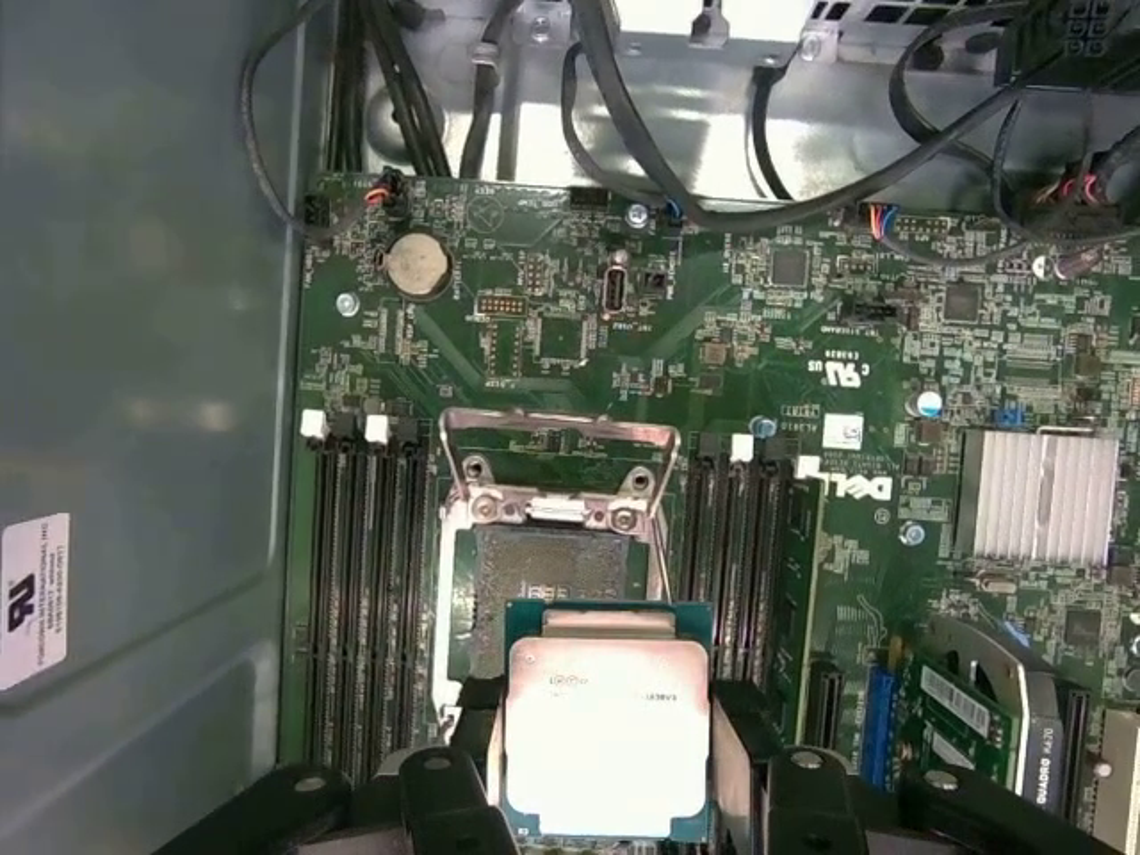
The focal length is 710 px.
Leaving out the nearer of the cpu and the open socket to the camera, is the cpu the one left? Answer in JSON. -> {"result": "no"}
If motion from the coin battery located at (417, 262)'s position to the cpu's position continued one more equal step, would it end up to the left or right of the cpu? Answer in JSON. -> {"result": "right"}
If detections are sorted by top-left-origin y in descending order, which comes first, the coin battery located at (417, 262) or the cpu? Answer in JSON. -> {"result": "the cpu"}
In a nearest-first ordering of the open socket and the cpu by distance from the camera, would placing the cpu first be wrong or correct? Answer in JSON. -> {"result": "correct"}
If something were placed exactly halfway between the cpu and the coin battery located at (417, 262), would it appear to the left of the cpu? Answer in JSON. -> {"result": "yes"}
Is less or more of the finned heat sink located at (1042, 490) found on the photo's right half than on its left half? Answer in JSON. -> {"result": "more"}
